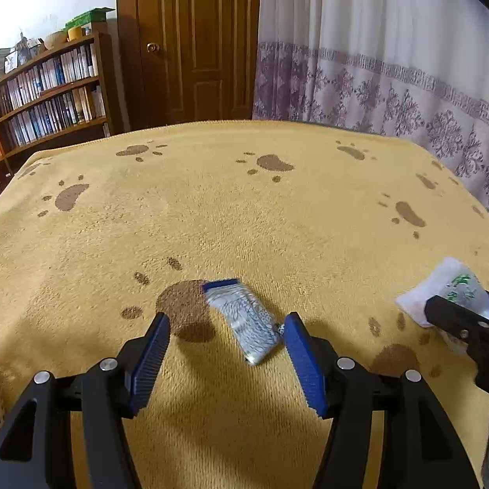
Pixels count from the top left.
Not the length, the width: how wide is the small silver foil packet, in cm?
2.2cm.
